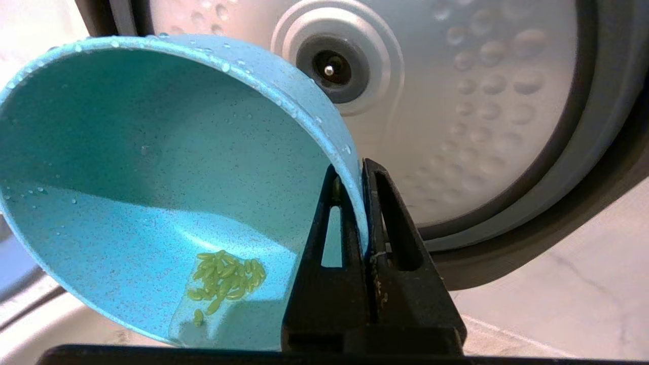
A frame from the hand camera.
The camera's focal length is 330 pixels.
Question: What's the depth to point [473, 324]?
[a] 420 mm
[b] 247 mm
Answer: a

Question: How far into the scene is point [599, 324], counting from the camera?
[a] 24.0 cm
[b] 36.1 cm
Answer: b

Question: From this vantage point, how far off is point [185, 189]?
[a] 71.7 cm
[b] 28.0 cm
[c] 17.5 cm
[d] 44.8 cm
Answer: c

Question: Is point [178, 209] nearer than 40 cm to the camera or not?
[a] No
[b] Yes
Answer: b

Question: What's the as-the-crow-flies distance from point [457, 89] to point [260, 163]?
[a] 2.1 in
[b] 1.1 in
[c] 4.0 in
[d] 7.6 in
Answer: c

